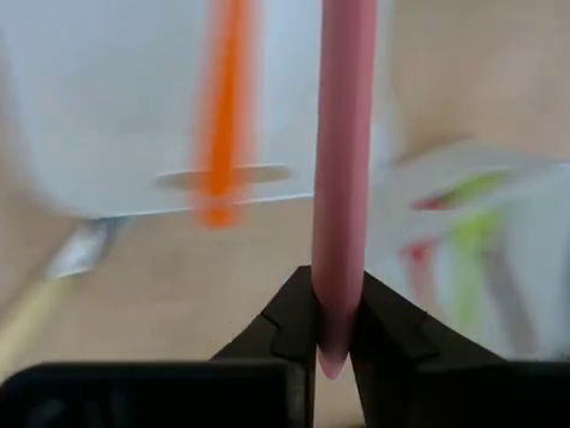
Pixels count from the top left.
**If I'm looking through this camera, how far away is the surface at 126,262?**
Roughly 9.4 inches.

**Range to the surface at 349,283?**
Estimated at 3.1 inches.

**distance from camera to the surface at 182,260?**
Around 9.9 inches.

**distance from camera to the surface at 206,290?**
I'd estimate 10.6 inches.

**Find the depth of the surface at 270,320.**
Maybe 2.8 inches.

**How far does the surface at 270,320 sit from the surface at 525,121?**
About 12.2 inches apart.

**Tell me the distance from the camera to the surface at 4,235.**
Close to 8.1 inches.

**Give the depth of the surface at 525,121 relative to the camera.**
It's 11.6 inches away.

